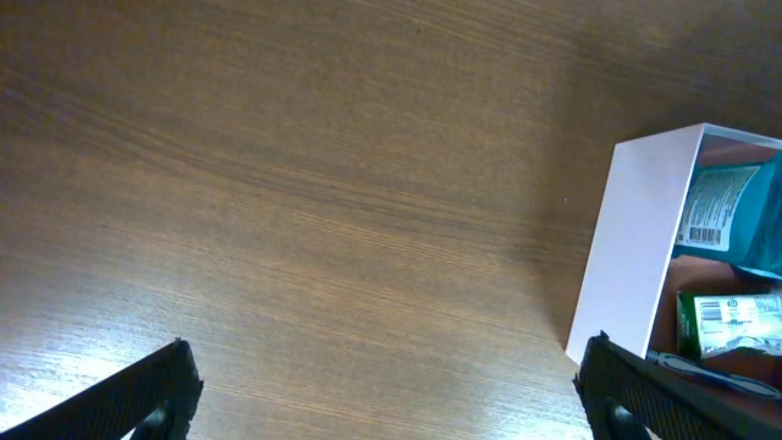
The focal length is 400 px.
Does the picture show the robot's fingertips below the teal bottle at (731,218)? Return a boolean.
True.
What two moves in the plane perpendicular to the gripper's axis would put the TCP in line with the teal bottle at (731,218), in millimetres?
Shift 215 mm to the right and 36 mm down.
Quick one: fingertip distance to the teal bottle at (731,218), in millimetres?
267 mm, roughly.
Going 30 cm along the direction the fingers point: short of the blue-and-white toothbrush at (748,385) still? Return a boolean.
False
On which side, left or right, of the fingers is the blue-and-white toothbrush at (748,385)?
Should be right.
